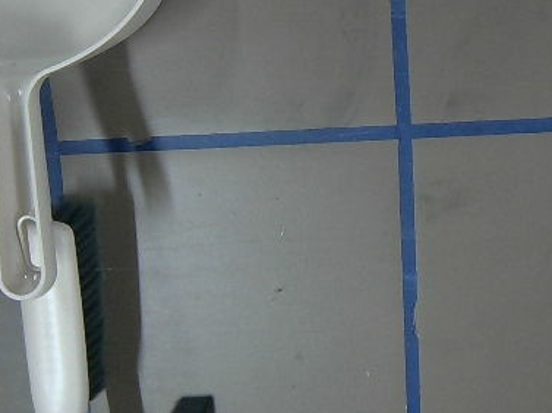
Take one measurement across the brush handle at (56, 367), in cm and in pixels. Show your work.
True size ≈ 3.6 cm
Opposite edges: (29, 370), (85, 364)
Size in the image = sqrt((85 - 29)^2 + (370 - 364)^2) = 56 px
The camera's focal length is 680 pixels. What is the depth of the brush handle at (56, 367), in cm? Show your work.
Distance = focal length * true size / size in the image = 680 * 3.6 / 56 = 43.7 cm
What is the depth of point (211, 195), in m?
0.466
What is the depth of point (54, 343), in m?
0.428
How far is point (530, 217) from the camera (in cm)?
46.1
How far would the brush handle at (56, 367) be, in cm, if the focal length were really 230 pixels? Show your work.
Distance = focal length * true size / size in the image = 230 * 3.6 / 56 = 14.8 cm
